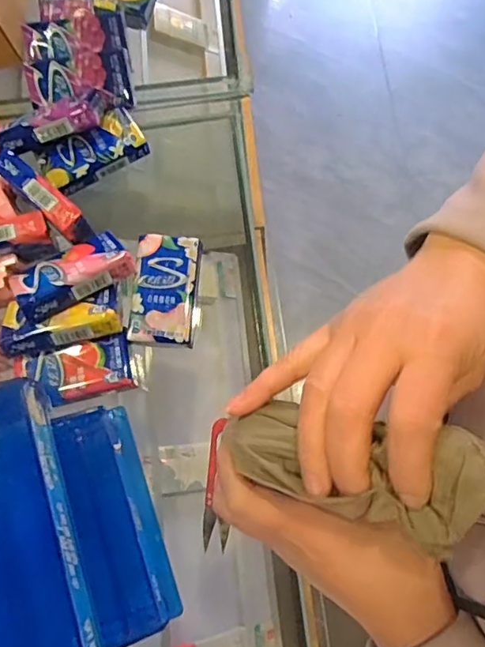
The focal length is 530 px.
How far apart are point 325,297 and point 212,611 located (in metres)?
0.86

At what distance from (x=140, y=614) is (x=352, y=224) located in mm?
1161

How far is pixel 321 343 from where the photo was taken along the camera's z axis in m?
0.27

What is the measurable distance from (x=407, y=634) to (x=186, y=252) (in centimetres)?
30.9

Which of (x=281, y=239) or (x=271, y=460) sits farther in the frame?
(x=281, y=239)

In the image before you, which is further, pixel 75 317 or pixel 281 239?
pixel 281 239

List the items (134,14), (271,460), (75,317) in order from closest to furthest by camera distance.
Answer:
(271,460) → (75,317) → (134,14)

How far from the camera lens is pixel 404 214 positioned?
1.38 metres

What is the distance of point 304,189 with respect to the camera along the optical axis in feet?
4.66

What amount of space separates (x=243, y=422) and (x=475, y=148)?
1.40m

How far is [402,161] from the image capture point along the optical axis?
1438 millimetres

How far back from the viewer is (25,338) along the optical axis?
0.41 meters

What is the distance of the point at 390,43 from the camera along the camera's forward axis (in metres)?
1.53

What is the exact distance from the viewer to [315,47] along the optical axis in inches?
61.22

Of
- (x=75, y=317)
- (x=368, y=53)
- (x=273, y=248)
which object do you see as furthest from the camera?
(x=368, y=53)

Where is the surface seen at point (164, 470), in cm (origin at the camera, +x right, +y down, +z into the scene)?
(-9.2, 17.4, 62.9)

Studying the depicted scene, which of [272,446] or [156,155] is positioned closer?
[272,446]

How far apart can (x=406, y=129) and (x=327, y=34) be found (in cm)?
39.1

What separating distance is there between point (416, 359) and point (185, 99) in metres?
0.38

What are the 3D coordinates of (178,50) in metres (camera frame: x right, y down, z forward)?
(-0.098, -0.422, 0.823)

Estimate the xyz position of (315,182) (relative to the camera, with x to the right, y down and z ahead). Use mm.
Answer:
(199, -385, 1432)

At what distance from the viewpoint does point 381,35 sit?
1.54 metres

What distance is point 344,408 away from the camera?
8.68 inches
